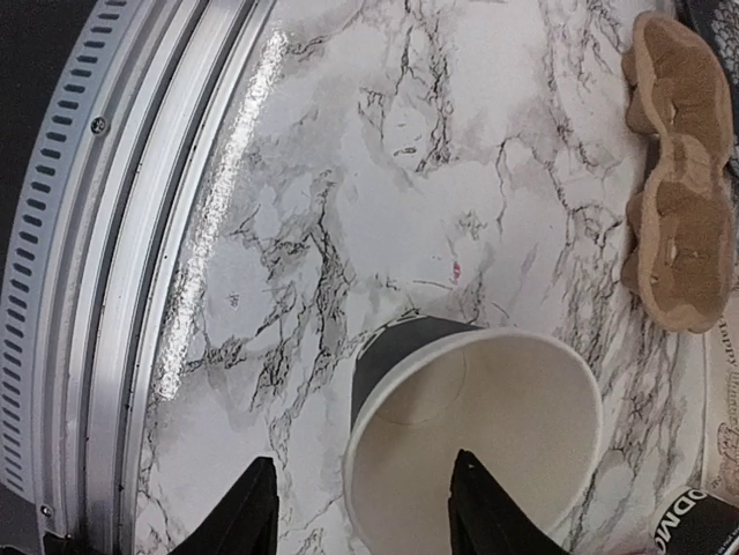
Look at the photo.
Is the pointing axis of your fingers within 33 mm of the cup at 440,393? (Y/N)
N
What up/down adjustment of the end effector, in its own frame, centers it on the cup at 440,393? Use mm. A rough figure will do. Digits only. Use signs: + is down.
64
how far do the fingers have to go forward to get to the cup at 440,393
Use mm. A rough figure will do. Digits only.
100
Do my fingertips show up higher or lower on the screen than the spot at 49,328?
lower
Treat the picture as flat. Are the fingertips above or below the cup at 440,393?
below
